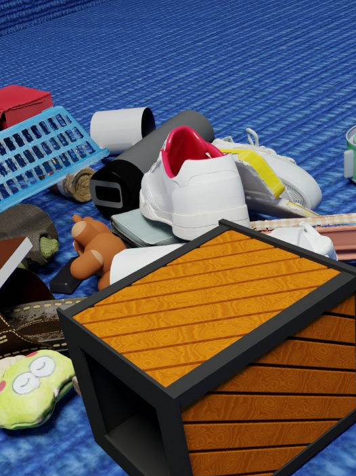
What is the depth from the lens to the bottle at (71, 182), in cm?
100.5
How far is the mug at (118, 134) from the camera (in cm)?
110.9
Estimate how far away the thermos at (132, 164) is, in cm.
94.9
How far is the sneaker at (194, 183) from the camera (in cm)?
69.9
